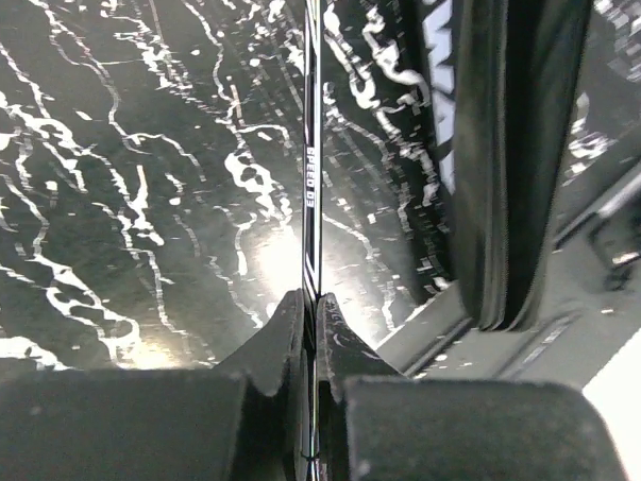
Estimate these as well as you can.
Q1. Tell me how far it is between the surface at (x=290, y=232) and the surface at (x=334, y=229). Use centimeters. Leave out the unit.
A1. 3.7

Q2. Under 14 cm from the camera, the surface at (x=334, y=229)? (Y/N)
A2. N

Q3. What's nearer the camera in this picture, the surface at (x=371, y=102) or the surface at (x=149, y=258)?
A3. surface at (x=149, y=258)

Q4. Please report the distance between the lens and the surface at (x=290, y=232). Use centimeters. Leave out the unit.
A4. 34.5

